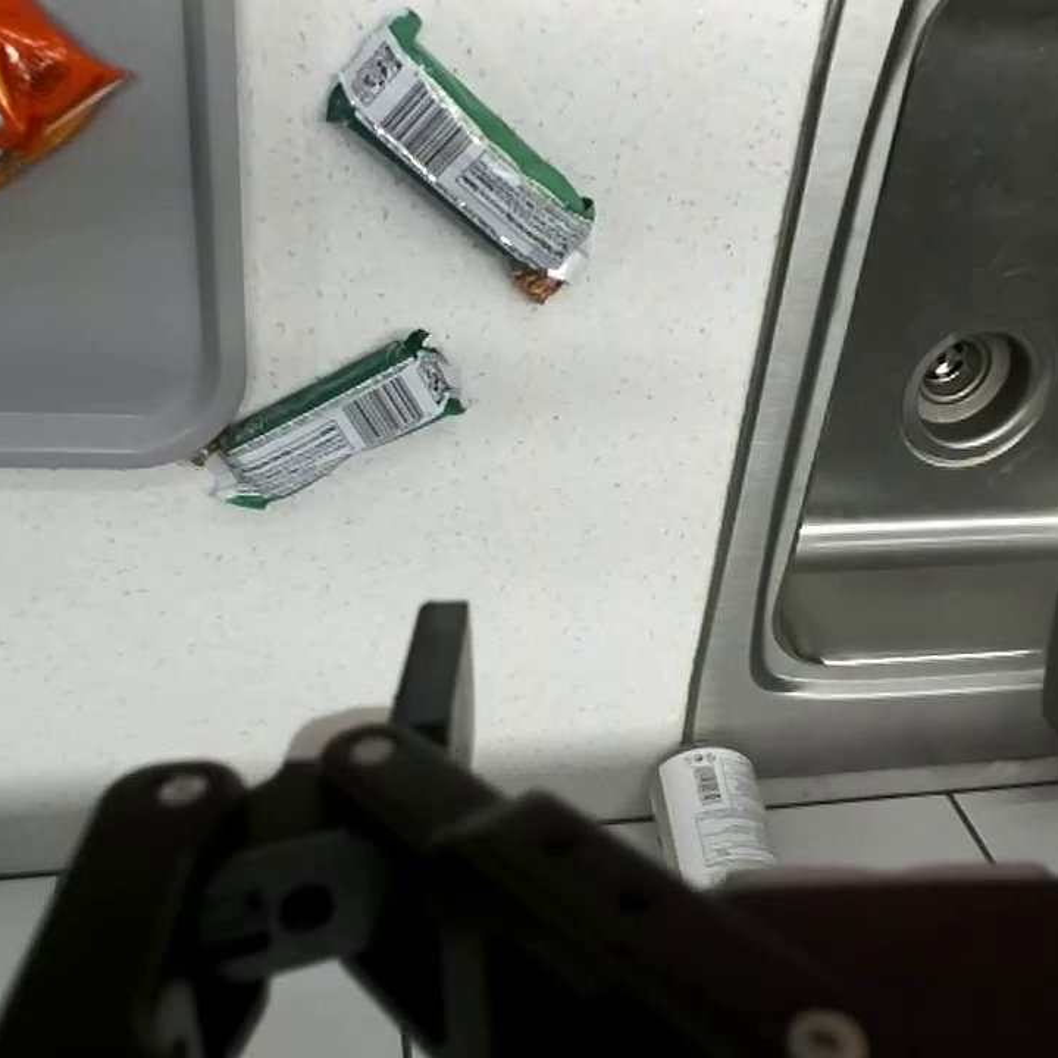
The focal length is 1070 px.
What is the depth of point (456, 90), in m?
0.439
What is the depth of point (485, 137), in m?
0.443
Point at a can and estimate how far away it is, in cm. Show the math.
Pixel: (709, 805)
Edges: (657, 826), (761, 802)
Apparent size = sqrt((761 - 657)^2 + (826 - 802)^2) = 107 px
True size ≈ 6.7 cm
Distance from the camera = focal length * true size / apparent size = 1070 * 6.7 / 107 = 67.0 cm
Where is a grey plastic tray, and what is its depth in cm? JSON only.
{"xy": [16, 343], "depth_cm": 47.8}
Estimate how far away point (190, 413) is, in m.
0.504
